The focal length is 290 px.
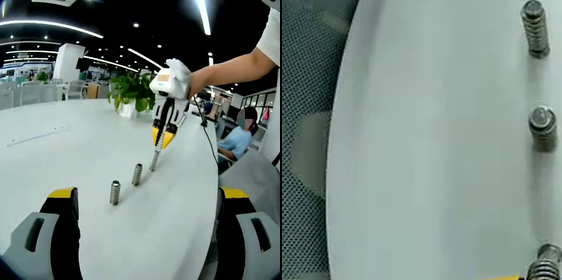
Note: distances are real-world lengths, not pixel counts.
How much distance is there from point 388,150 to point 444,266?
0.10 m

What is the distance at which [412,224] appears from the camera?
22.6cm

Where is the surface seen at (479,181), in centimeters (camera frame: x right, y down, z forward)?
(4.1, 3.1, 20.9)

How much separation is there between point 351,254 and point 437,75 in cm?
17.5

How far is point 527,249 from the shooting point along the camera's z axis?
0.18m

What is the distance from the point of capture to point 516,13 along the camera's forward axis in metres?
0.23

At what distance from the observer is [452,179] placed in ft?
0.72

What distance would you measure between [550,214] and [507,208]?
3.1cm

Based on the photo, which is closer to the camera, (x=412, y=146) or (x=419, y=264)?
(x=419, y=264)

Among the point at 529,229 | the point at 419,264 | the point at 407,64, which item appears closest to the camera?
the point at 529,229

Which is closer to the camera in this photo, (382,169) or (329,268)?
(382,169)

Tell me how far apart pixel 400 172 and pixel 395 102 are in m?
0.06

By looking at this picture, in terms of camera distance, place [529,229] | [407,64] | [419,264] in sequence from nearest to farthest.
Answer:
[529,229], [419,264], [407,64]

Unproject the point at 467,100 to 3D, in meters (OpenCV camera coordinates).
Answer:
(0.036, -0.031, 0.227)

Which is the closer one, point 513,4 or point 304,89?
point 513,4

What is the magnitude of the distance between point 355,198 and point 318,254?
8.9cm

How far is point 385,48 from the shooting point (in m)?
0.28

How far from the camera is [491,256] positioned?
0.636 ft

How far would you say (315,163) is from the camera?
1.008 ft

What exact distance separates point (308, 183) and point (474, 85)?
0.661 feet

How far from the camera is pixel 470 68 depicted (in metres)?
0.23

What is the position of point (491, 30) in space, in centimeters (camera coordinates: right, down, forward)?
(5.5, -9.4, 23.4)

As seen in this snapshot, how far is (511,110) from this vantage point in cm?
20.9
